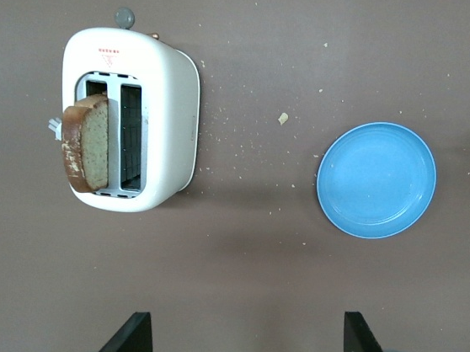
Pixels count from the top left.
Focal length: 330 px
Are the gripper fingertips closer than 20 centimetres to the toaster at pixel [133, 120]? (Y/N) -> N.
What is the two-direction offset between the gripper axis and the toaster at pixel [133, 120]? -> Left: 16.7 centimetres / up: 13.6 centimetres.
